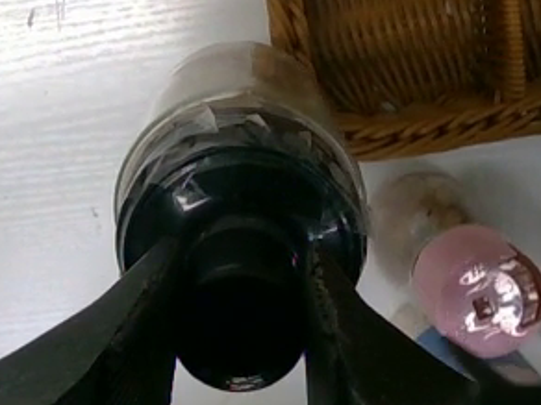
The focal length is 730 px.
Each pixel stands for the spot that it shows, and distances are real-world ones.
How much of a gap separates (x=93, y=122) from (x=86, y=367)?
0.298 meters

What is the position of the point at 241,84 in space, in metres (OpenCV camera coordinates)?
(-0.008, -0.032, 0.192)

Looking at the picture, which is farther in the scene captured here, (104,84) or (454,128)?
(104,84)

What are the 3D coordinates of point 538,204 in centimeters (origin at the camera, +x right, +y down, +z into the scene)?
(14.6, 0.1, 39.6)

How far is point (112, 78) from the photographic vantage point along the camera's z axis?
0.362 m

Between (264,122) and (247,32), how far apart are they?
8.10 inches

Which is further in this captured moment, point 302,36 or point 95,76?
point 95,76

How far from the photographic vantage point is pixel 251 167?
155 mm

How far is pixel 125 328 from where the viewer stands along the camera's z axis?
0.096 metres

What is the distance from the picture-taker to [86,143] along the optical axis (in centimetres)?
36.9

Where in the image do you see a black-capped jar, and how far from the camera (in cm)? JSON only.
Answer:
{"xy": [234, 134], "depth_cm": 16.2}

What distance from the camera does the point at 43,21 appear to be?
13.86 inches

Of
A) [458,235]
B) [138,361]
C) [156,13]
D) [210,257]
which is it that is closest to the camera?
[138,361]

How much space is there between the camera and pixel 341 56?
35.9 cm

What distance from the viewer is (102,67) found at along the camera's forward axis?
14.17 inches

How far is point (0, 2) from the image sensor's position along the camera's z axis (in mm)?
348

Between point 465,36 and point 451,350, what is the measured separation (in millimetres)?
156

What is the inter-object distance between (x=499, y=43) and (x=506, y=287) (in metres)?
0.109
